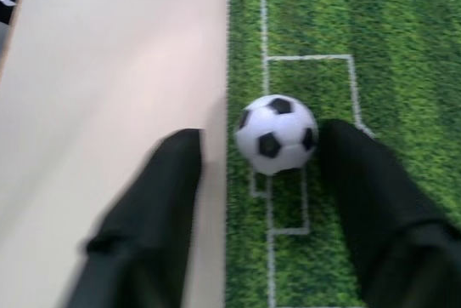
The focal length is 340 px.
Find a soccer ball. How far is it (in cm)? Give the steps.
Pixel: (276, 132)
Edge pixels: (237, 144), (315, 122)
Apparent size = √((315 − 237)² + (144 − 122)²) = 81 px
Actual size ≈ 2.1 cm
Distance from the camera = focal length × actual size ÷ apparent size = 340 × 2.1 ÷ 81 = 8.8 cm
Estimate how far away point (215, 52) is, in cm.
12.0
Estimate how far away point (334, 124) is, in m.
0.085
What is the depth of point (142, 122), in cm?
11.3
